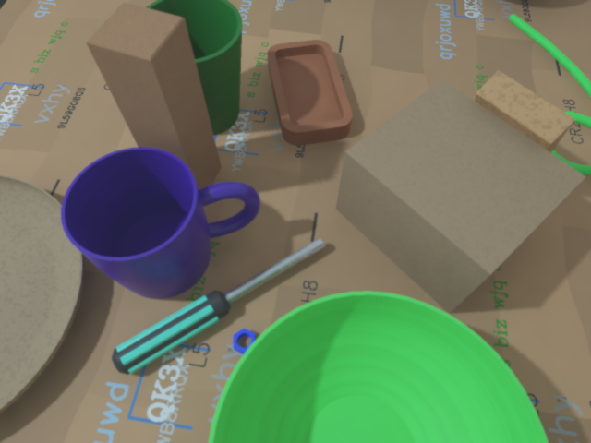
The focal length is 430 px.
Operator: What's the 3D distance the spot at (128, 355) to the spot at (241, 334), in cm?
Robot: 6cm
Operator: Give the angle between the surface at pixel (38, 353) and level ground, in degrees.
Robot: 20°
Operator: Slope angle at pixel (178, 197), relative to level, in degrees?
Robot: 85°
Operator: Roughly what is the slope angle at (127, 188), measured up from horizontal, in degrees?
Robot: 87°
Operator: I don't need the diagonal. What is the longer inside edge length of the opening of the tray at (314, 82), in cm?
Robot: 9cm
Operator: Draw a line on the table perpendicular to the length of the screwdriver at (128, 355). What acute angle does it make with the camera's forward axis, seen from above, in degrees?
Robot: 33°
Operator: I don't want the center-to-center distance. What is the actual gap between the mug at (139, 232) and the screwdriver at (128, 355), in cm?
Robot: 1cm
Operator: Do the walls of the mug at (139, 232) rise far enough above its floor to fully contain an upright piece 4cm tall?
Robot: Yes
